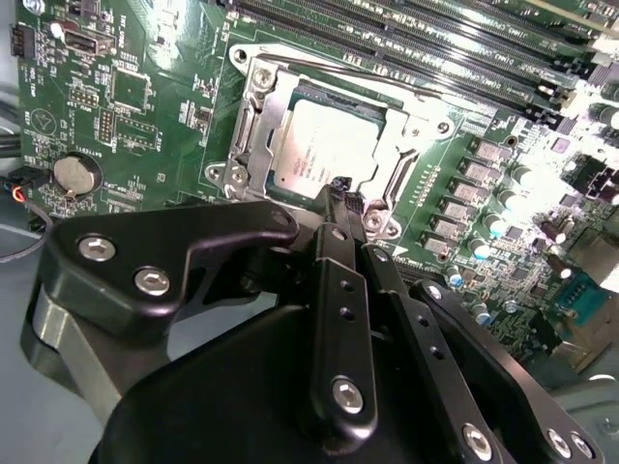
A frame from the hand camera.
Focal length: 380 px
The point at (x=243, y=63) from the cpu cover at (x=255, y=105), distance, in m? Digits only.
0.018
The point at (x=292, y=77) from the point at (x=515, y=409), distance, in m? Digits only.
0.139
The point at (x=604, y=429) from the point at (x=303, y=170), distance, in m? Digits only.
0.169
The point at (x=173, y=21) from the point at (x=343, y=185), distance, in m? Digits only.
0.100
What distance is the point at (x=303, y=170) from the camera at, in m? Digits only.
0.176
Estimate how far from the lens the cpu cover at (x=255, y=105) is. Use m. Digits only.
0.169
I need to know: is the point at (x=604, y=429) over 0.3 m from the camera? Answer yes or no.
No.
